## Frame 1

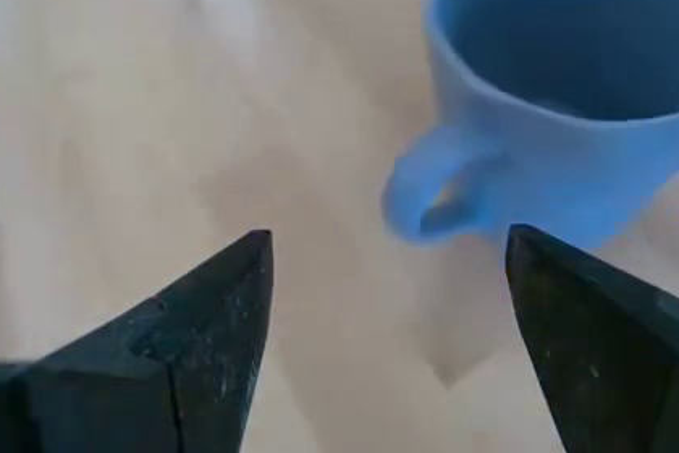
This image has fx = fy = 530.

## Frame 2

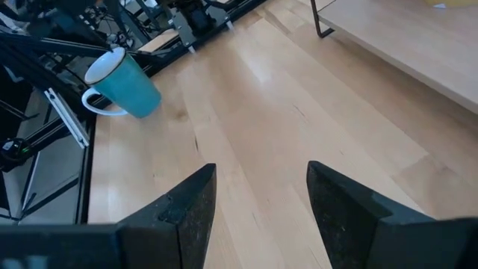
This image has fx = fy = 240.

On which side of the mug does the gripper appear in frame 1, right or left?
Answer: left
